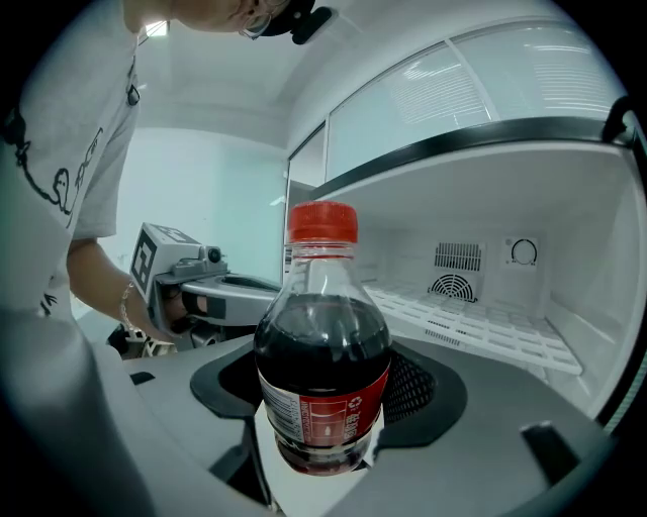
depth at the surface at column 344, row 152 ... 96 centimetres.
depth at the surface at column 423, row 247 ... 29 centimetres.
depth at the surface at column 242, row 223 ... 164 centimetres.
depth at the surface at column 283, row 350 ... 7 centimetres.
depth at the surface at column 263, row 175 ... 170 centimetres.
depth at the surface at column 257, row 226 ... 173 centimetres.
